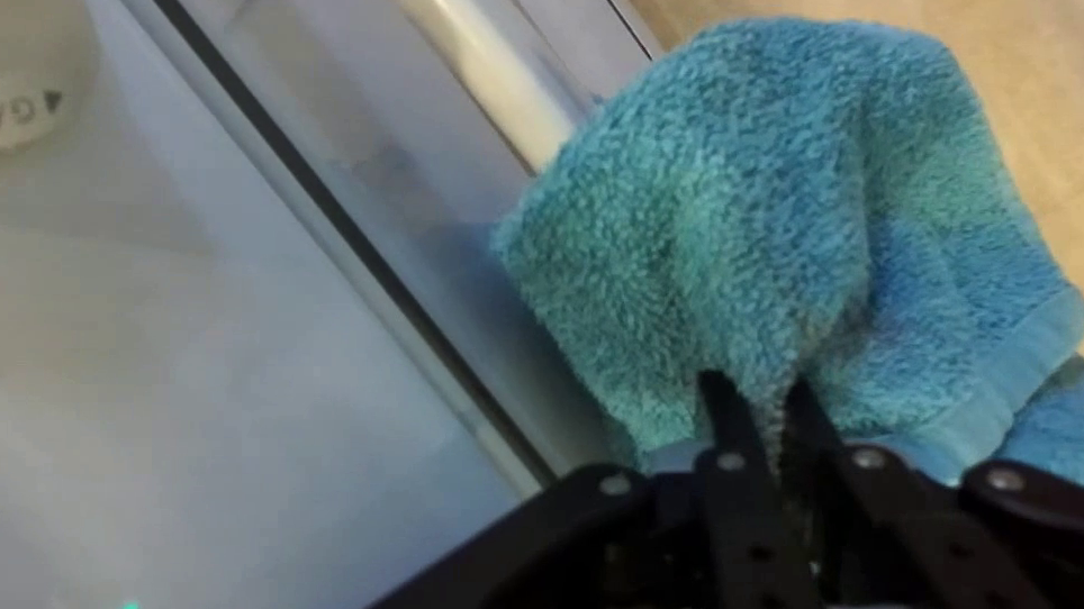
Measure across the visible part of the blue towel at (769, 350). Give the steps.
Actual size ~ 10.4 cm
Opposite edges: (622, 428), (1029, 213)
Size in pixels = sqrt((1029 - 622)**2 + (428 - 213)**2) = 460 px
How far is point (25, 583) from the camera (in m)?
0.089
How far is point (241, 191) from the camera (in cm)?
14.1
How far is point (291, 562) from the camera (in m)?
0.115
